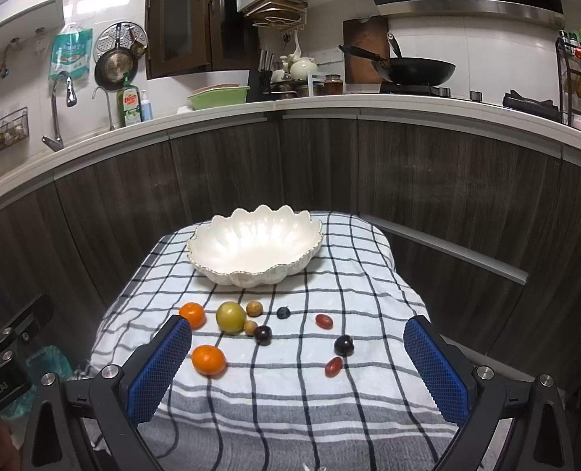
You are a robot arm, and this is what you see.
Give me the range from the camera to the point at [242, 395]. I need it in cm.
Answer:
27.2 cm
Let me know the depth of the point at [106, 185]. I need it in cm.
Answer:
62.3 cm
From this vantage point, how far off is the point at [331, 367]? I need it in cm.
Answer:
29.3 cm
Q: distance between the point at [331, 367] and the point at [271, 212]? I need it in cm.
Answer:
42.7 cm
